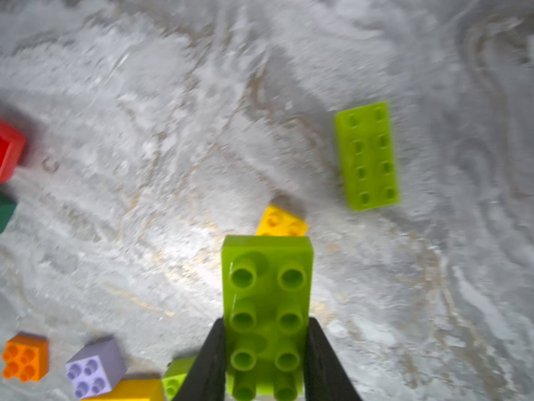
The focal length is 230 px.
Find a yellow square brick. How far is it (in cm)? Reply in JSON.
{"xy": [279, 224], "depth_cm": 16.0}
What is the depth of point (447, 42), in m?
0.162
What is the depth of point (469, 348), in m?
0.184
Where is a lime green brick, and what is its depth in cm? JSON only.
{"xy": [365, 143], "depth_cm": 15.8}
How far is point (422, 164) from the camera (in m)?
0.171
